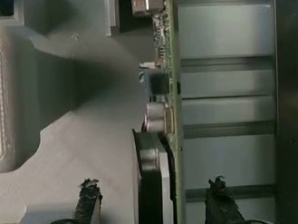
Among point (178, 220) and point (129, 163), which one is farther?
point (129, 163)

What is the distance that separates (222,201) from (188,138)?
88 mm

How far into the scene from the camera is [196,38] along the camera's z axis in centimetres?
21.4

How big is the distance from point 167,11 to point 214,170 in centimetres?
12.5

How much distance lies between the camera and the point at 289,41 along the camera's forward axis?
199 millimetres

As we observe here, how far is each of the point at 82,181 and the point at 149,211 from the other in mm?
86

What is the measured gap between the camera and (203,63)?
0.216 meters

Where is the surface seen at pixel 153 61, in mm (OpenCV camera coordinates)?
(3, -30, 209)

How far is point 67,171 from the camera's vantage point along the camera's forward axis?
0.212m

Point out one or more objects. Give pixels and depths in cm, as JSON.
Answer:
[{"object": "gpu", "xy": [162, 138], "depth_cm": 14.0}]

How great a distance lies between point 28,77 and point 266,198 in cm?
19.0

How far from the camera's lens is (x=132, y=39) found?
20.6 cm

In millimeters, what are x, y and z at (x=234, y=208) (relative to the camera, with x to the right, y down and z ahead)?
(30, 33, 127)

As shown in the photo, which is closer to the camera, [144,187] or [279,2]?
[144,187]

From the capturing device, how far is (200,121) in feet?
0.722

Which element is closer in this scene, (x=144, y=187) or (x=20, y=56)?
(x=20, y=56)

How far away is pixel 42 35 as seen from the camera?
0.649 feet

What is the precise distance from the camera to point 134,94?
0.210m
